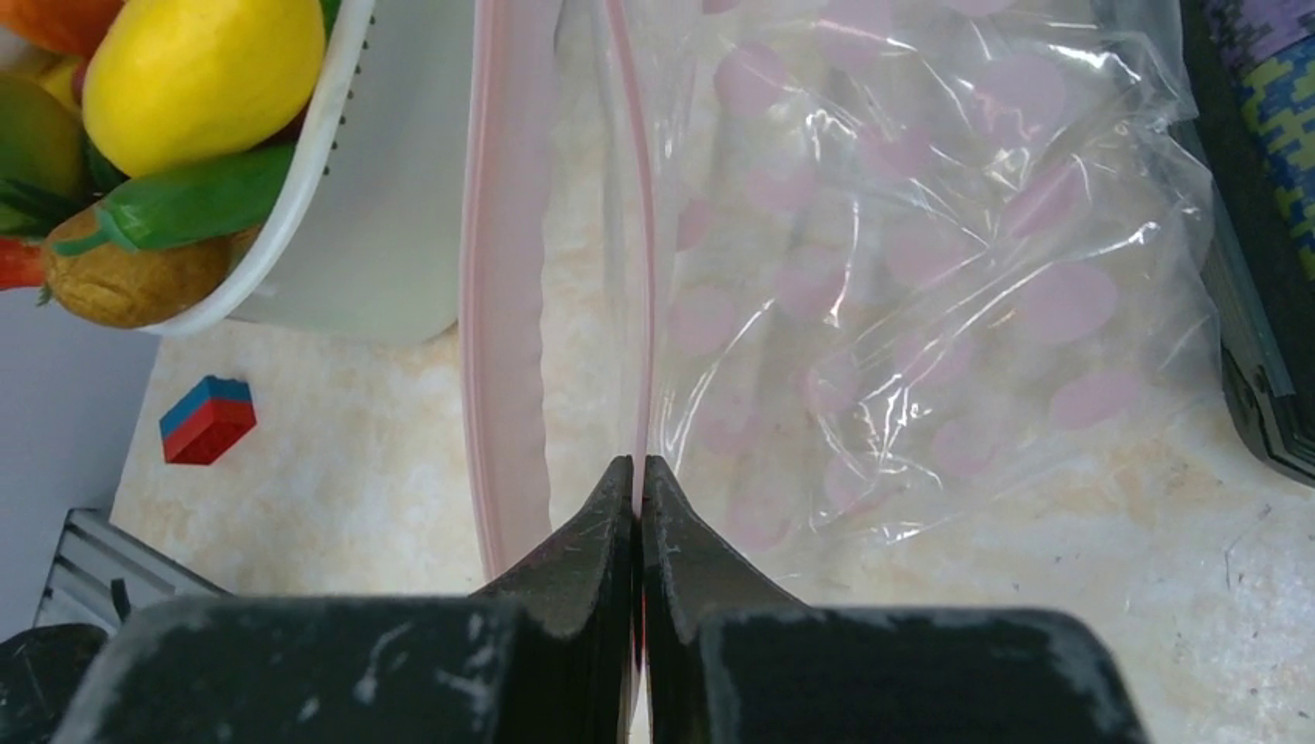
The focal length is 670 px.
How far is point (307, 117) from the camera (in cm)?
26.9
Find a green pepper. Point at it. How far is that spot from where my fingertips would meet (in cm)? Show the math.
Where the fingertips would meet: at (640, 469), depth ~ 14.9 cm
Green pepper: at (185, 205), depth ~ 24.8 cm
Ahead = object depth - fingertip depth = 24.8 - 14.9 = 9.9 cm
Right of the fingertips ~ -17.3 cm
Down from the fingertips ~ -8.5 cm
Distance = sqrt(ahead**2 + right**2 + down**2) = sqrt(9.9**2 + (-17.3)**2 + (-8.5)**2) = 21.7 cm
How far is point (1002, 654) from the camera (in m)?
0.032
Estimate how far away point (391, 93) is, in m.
0.299
